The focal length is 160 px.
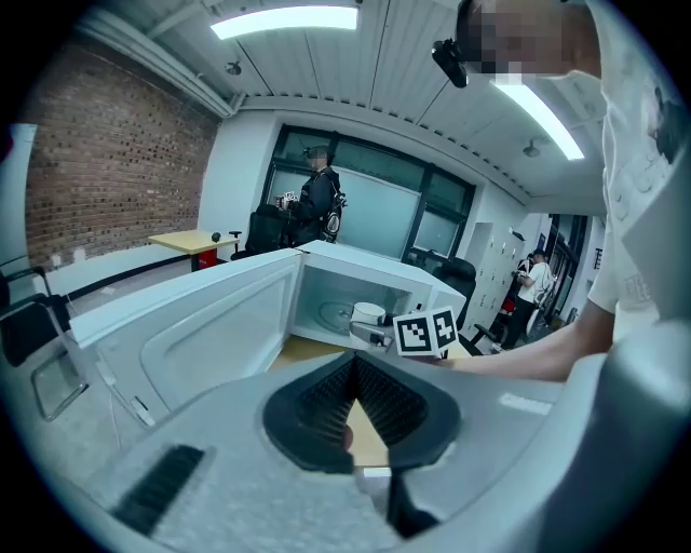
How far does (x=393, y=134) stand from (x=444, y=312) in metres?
2.801

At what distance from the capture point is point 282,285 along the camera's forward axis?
31.4 centimetres

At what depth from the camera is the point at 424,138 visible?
6.149 feet

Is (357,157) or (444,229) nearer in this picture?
(357,157)

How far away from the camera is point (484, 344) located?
2237 mm

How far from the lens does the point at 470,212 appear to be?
2.505 metres

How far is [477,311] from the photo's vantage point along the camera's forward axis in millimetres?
2292

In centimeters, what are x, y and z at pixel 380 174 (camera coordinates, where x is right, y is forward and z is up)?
(54.1, 241.9, 168.0)

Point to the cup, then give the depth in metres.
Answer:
(366, 314), 0.329 metres

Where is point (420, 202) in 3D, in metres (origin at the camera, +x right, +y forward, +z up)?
(1.241, 2.516, 1.253)

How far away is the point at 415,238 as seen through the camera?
2.677m

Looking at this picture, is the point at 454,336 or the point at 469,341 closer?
the point at 454,336

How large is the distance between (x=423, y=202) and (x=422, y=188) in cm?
25.0

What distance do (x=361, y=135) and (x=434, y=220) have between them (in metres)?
1.899

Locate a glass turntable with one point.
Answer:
(328,314)

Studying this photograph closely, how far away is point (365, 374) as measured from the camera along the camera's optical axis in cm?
9.2

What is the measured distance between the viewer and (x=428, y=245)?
2.771 meters

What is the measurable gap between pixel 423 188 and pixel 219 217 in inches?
131.35
